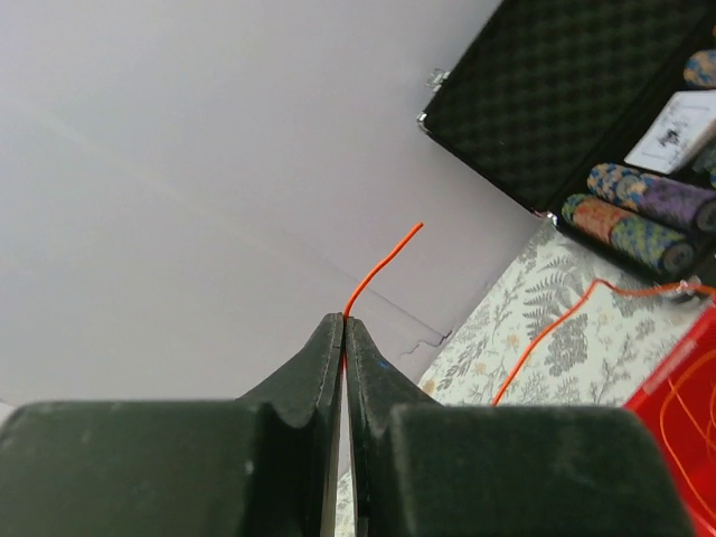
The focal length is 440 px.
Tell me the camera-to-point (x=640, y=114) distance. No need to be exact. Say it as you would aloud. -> fifty-one centimetres
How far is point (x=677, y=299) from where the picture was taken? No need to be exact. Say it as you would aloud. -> thirty-seven centimetres
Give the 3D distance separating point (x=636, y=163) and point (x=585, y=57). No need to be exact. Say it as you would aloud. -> fourteen centimetres
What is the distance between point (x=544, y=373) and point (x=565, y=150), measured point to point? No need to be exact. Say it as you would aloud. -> twenty-seven centimetres
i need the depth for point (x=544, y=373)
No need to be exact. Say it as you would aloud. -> forty-eight centimetres
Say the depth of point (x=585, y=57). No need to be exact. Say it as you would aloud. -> fifty-one centimetres
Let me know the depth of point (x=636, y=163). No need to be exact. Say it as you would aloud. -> forty-eight centimetres
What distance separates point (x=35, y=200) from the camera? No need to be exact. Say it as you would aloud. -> fifty-five centimetres
